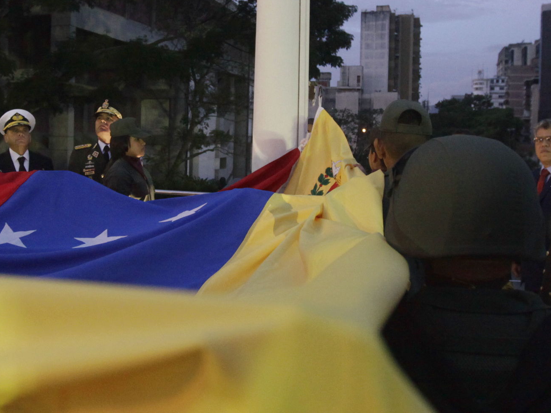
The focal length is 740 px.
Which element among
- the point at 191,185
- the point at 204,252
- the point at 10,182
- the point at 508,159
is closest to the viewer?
the point at 508,159

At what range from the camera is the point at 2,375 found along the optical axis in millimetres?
1008

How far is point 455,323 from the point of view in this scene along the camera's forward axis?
1.50 metres

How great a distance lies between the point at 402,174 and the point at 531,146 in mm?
66209

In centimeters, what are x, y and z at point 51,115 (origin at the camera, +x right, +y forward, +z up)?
(-670, 2148, 273)

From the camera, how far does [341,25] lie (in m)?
20.8

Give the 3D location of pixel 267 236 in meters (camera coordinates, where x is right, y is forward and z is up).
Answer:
(-0.03, 2.74, -0.11)

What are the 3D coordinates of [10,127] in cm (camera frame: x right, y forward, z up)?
(-222, 600, 67)

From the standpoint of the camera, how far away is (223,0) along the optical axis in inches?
793

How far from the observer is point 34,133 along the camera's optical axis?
70.8ft

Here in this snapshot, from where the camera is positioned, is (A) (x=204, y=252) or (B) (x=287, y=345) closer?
(B) (x=287, y=345)

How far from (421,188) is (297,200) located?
1424mm

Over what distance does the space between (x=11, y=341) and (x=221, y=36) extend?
1941 centimetres

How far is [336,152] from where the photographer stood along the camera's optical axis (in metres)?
4.30

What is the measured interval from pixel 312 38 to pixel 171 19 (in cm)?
515

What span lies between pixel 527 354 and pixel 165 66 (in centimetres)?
1823

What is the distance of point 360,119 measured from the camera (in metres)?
29.7

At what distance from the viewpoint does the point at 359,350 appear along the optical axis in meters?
0.96

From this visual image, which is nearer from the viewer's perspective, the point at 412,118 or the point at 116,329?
the point at 116,329

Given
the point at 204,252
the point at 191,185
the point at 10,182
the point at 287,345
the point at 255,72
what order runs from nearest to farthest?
the point at 287,345 < the point at 204,252 < the point at 10,182 < the point at 255,72 < the point at 191,185

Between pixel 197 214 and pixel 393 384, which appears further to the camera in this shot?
pixel 197 214

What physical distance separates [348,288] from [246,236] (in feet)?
5.52

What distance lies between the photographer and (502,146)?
1652 millimetres
